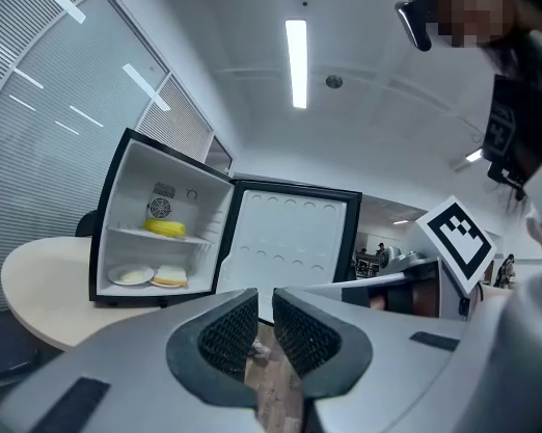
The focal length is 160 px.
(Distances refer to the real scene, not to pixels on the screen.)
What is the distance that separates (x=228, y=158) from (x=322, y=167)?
1717 mm

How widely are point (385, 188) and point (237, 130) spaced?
2.810m

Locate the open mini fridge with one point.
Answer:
(116, 214)

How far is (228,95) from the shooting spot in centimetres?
206.0

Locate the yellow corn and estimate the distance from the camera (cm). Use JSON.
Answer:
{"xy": [166, 228], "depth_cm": 42.7}

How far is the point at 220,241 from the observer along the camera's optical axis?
1.750ft

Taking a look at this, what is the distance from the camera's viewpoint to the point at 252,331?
3.76 inches

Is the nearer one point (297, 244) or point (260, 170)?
point (297, 244)

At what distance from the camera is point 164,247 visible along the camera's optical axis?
20.96 inches

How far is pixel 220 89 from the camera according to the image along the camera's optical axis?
1.867 meters

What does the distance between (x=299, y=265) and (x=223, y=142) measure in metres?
2.520

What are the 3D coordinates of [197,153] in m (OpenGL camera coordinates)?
(-0.960, 0.831, -1.843)

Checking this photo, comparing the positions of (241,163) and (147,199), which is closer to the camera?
(147,199)

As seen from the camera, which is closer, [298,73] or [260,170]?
[298,73]

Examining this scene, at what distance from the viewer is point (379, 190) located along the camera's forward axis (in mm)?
2367

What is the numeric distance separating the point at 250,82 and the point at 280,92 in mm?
534

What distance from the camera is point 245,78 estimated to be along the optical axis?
1.995 metres

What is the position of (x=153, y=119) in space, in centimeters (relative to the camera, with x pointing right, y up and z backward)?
(-109.4, 89.6, -109.0)

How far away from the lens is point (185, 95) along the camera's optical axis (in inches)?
51.61
